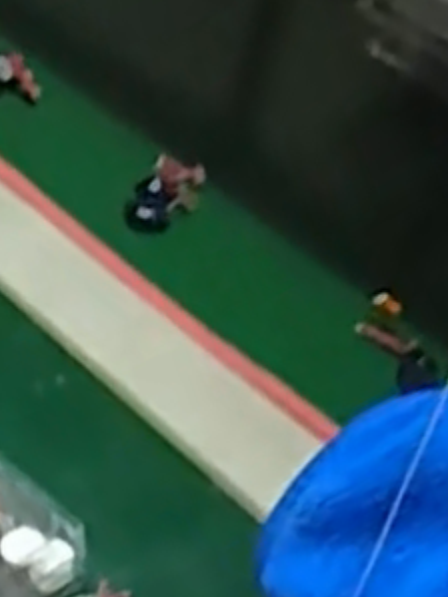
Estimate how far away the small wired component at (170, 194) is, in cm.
57.4
